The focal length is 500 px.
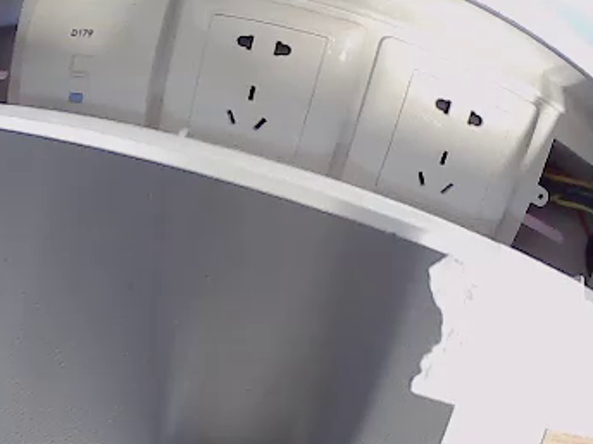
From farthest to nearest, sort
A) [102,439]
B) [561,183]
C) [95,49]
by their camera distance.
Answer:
[561,183] → [95,49] → [102,439]

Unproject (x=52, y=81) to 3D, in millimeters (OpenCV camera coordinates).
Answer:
(-126, -81, 216)

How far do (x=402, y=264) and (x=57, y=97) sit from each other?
20.7 cm

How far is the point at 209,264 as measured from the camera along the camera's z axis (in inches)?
3.56

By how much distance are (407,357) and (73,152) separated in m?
0.080

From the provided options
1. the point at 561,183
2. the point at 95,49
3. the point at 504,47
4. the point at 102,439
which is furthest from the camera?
the point at 561,183

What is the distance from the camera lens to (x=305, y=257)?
9.2 centimetres

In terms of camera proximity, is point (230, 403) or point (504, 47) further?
point (504, 47)

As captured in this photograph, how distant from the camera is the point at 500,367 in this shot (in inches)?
3.51

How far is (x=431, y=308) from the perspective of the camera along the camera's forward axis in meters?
0.091

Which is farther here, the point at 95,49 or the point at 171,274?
the point at 95,49

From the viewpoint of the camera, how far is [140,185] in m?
0.093

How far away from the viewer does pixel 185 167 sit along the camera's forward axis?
9.3 cm

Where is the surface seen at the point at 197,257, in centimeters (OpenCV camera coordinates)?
(-1.8, 0.7, 9.1)

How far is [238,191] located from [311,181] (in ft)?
0.045

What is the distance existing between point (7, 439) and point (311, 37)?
0.189m

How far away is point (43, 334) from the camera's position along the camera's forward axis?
0.282 ft

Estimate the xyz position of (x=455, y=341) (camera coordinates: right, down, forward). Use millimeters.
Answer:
(32, 23, 90)

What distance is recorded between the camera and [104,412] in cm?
8.4

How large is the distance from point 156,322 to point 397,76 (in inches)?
6.24

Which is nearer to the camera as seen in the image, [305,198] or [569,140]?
[305,198]

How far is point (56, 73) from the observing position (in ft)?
0.702
